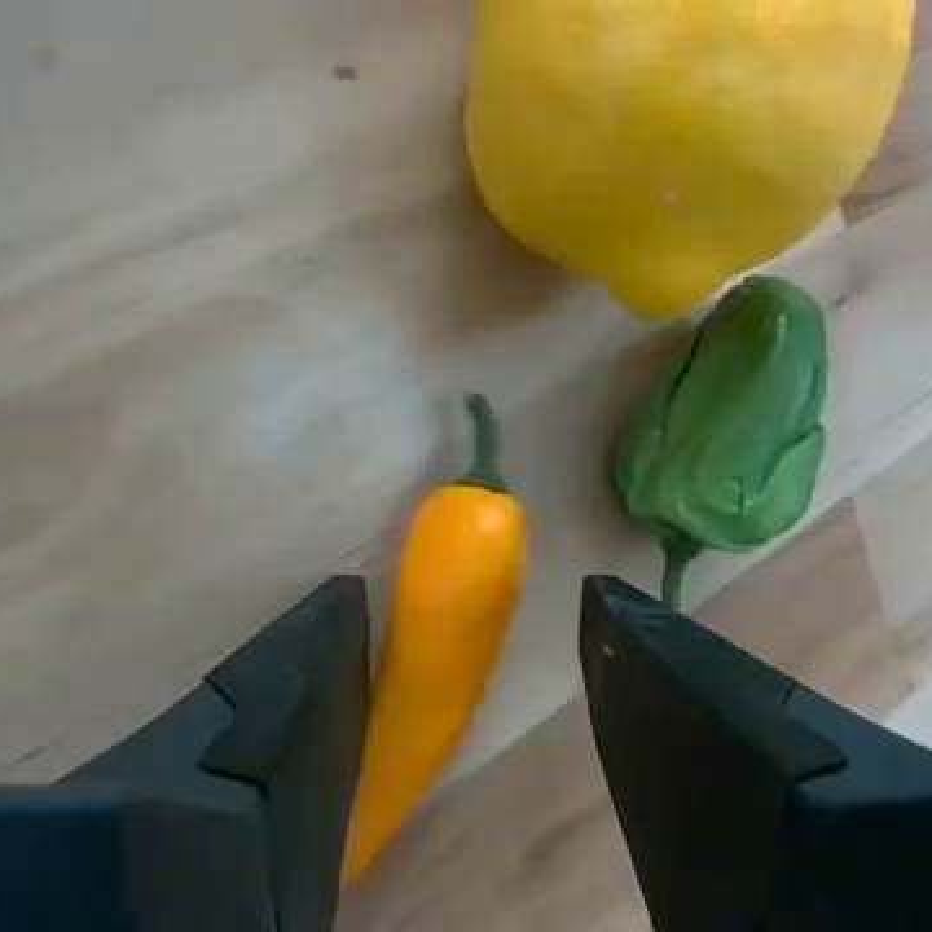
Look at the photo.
The z-distance from the camera to the slim orange chili is 4.0 in.
Of the large yellow lemon and the small green pepper, the one nearer the lens is the large yellow lemon.
The span of the small green pepper along its longest direction is 1.6 in.
In reality, the small green pepper is 1.0 in wide.
Edge to edge, the slim orange chili spans 0.6 in.
The longest side of the slim orange chili is approximately 2.1 in.
